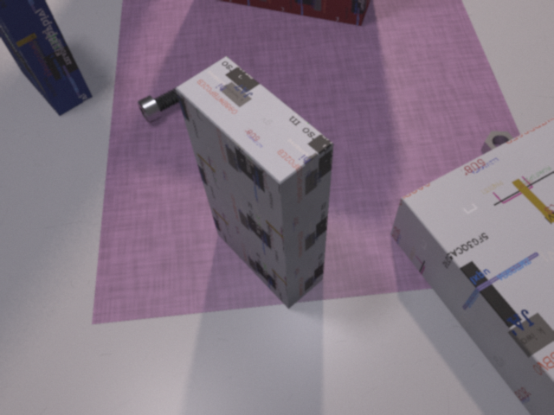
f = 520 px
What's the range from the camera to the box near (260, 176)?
Approximately 28.3 cm
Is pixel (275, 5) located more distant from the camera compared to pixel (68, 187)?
Yes
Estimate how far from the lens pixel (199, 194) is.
Approximately 48.3 cm
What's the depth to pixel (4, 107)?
Approximately 55.1 cm
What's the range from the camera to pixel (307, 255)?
Approximately 36.8 cm
